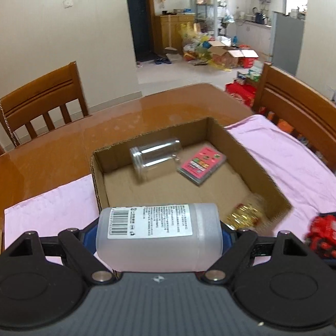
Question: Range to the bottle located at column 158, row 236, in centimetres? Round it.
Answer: 10

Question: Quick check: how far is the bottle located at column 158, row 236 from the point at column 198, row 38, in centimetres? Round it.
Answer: 393

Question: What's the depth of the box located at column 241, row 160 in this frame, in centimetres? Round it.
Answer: 33

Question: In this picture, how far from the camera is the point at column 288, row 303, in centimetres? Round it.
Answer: 4

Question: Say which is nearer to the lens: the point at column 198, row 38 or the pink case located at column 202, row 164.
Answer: pink case located at column 202, row 164

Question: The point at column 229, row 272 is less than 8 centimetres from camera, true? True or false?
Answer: True

